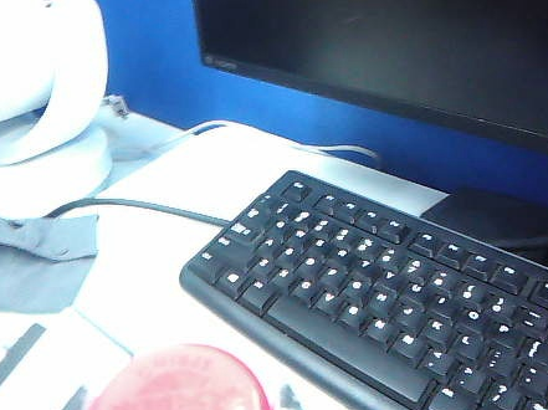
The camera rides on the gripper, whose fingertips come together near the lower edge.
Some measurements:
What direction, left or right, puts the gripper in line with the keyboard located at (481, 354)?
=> Right
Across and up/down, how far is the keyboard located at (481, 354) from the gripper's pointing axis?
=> 14.9 cm right and 18.1 cm down
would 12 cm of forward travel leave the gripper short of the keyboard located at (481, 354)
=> Yep
